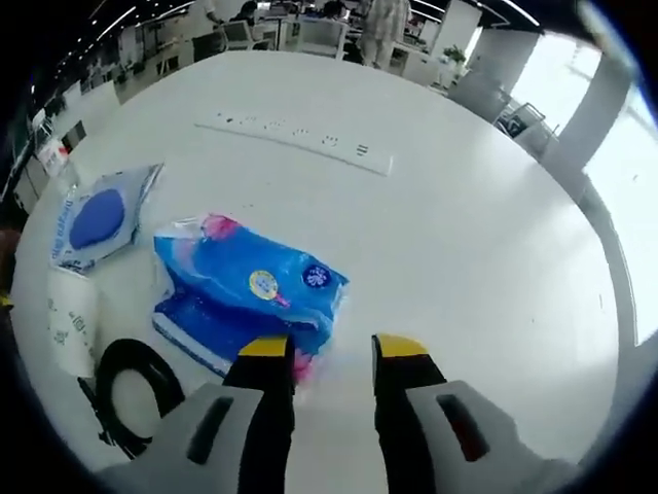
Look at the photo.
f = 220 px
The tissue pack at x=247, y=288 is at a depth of 10.9 cm.
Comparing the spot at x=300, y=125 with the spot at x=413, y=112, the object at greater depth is the spot at x=413, y=112.
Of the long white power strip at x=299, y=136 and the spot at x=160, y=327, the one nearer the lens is the spot at x=160, y=327.
